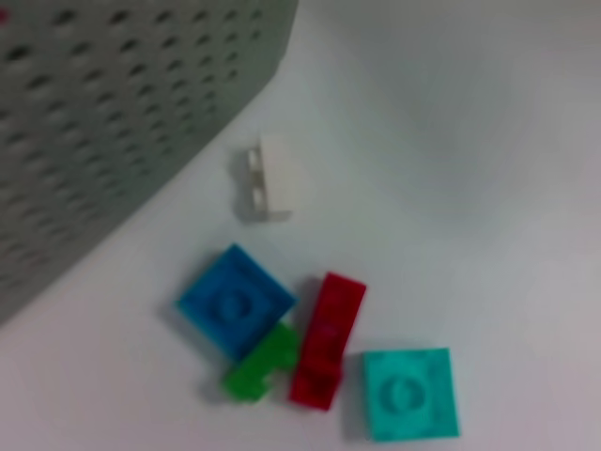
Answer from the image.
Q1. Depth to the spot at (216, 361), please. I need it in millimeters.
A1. 209 mm

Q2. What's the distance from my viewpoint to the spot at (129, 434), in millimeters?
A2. 201 mm

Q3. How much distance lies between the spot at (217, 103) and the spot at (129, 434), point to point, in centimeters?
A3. 11.8 cm

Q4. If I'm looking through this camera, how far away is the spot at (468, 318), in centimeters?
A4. 22.1 cm

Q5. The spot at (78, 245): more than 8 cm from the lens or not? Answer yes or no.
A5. yes

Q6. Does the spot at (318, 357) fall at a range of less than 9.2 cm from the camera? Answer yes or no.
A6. no

